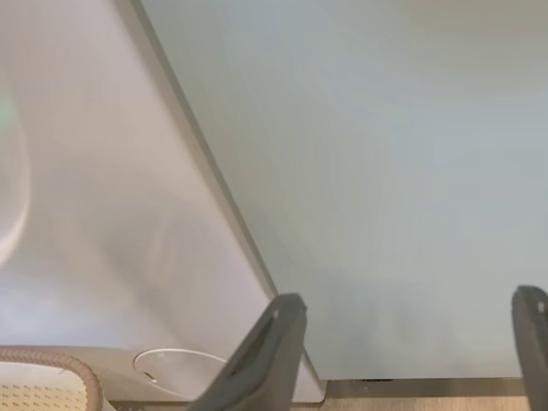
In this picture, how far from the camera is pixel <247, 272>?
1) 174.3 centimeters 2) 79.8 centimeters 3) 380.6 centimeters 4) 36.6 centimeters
4) 36.6 centimeters
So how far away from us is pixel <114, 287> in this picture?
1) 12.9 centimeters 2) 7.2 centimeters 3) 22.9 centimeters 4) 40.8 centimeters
4) 40.8 centimeters
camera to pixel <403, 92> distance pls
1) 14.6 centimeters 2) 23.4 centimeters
2) 23.4 centimeters
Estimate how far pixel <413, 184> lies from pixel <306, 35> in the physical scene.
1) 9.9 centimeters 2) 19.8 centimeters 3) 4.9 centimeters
1) 9.9 centimeters
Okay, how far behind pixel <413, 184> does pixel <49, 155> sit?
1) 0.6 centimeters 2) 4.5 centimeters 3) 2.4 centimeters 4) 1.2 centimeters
2) 4.5 centimeters
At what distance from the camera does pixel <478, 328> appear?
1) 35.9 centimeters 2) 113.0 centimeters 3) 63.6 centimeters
1) 35.9 centimeters
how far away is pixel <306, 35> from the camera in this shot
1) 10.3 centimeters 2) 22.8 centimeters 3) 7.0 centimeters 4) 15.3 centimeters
2) 22.8 centimeters
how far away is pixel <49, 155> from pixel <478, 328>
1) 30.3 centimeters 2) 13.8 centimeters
1) 30.3 centimeters
